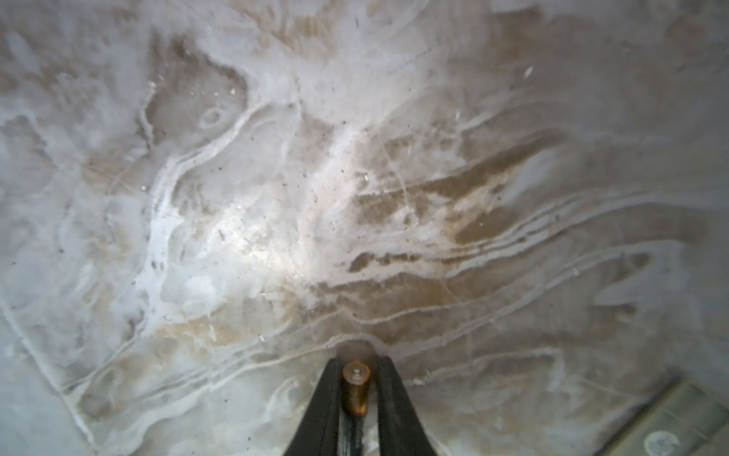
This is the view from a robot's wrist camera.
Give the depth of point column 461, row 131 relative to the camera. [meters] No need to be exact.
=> Roughly 0.08 meters.
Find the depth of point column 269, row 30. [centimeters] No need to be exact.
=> Roughly 8 centimeters.
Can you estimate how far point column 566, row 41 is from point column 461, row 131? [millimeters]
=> Roughly 36 millimeters.
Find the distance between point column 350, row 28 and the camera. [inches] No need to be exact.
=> Roughly 3 inches.
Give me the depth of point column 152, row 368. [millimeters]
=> Roughly 102 millimeters.
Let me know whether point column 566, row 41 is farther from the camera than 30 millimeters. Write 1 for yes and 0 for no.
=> 1
